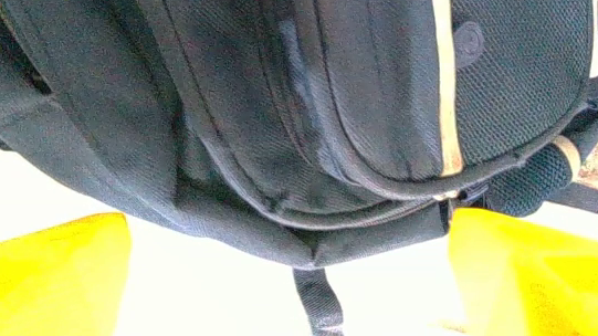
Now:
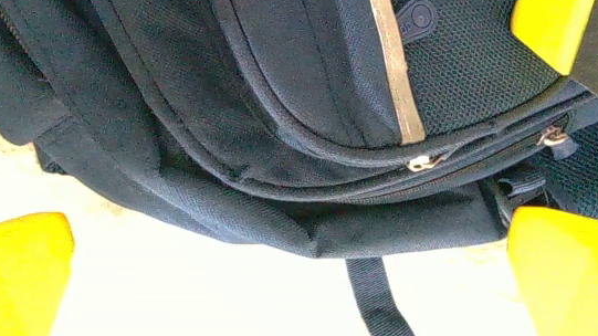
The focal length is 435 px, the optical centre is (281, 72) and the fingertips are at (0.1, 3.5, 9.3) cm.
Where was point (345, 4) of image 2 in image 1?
[413, 28]
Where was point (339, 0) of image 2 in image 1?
[408, 22]
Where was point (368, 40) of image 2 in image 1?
[429, 67]
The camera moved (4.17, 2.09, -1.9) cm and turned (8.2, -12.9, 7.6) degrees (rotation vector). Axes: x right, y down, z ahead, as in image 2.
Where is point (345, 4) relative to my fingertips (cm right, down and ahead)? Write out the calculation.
Same point in image 1: (413, 28)
Lens distortion: small
With the camera's turn undone = (413, 28) rotated by (-8.2, 12.9, -7.6) degrees = (525, 64)
Shift in x = 525 - 345 = 180 px
Pixels from centre = 525 - 281 = 244 px
Depth = (focal length * move right - pixels from centre * move ahead) / shift = (435 * 4.17 - 244 * (-1.9)) / 180 = (1813.95 - (-463.6)) / 180 = 2277.55 / 180 = 12.7 cm
Right of the camera = (x - centre x) * depth / focal length = (345 - 281) * 12.7 / 435 = 1.9 cm
Down from the camera = (y - centre y) * depth / focal length = (4 - 72) * 12.7 / 435 = -2.0 cm
Offset = (right, down, depth) - fingertips = (1.9, -2.0, 12.7) - (0.1, 3.5, 9.3) = (1.8, -5.5, 3.4) cm
Between the fingers? no
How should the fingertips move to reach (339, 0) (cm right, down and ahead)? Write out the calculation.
Same point in image 1: (408, 22)
Lens distortion: small
With the camera's turn undone = (408, 22) rotated by (-8.2, 12.9, -7.6) degrees = (517, 58)
Shift in x = 517 - 339 = 178 px
Pixels from centre = 517 - 281 = 236 px
Depth = (focal length * move right - pixels from centre * move ahead) / shift = (435 * 4.17 - 236 * (-1.9)) / 178 = (1813.95 - (-448.4)) / 178 = 2262.35 / 178 = 12.7 cm
Right of the camera = (x - centre x) * depth / focal length = (339 - 281) * 12.7 / 435 = 1.7 cm
Down from the camera = (y - centre y) * depth / focal length = (0 - 72) * 12.7 / 435 = -2.1 cm
Offset = (right, down, depth) - fingertips = (1.7, -2.1, 12.7) - (0.1, 3.5, 9.3) = (1.6, -5.6, 3.4) cm
Between the fingers? no
